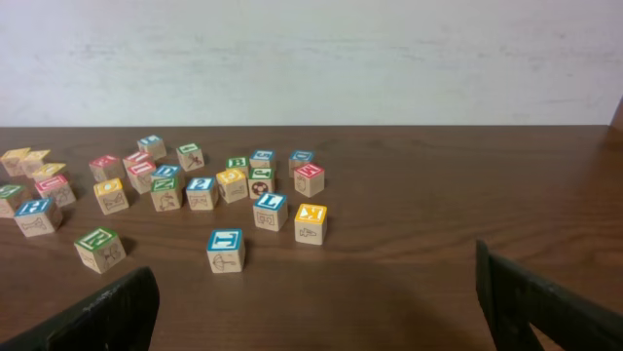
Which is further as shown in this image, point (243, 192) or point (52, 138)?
point (52, 138)

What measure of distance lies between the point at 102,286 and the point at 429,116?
570mm

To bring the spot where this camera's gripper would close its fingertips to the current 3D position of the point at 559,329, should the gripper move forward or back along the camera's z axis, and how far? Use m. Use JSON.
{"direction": "back", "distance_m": 0.031}

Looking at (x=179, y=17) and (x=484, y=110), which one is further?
(x=484, y=110)

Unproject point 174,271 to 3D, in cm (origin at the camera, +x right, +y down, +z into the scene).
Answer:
(-13.3, 9.7, 31.3)

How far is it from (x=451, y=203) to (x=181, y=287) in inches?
12.95

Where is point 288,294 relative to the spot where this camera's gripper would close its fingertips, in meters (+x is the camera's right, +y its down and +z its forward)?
(-0.018, 0.076, 0.194)

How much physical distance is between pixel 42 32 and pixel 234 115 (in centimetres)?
35.3

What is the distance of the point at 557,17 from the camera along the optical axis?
50.8 cm

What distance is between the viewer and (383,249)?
33.6cm

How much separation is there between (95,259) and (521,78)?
0.690 m

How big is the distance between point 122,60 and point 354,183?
47.5cm

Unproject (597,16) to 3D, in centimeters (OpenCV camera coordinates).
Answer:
(46.5, -25.4, 50.6)

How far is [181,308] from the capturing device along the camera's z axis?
10.93 inches

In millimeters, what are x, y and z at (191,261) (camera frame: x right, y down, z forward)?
(-121, 90, 325)

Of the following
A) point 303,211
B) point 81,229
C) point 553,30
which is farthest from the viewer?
point 553,30

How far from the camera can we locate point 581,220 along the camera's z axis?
372mm

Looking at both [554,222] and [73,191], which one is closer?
[554,222]

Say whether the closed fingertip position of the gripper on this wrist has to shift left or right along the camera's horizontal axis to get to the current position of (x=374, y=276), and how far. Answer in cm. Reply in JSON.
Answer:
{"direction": "right", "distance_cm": 6.4}

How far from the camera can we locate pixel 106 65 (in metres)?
0.574

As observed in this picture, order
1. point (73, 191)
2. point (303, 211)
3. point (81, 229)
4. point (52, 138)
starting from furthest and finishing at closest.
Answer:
point (52, 138) → point (73, 191) → point (81, 229) → point (303, 211)

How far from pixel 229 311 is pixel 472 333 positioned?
0.204 m

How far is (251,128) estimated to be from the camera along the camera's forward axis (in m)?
0.616

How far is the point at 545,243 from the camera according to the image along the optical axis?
1.118 ft

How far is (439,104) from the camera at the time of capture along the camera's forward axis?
0.592m

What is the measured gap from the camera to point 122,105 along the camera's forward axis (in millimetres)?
614

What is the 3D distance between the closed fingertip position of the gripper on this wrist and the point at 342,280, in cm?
22.1
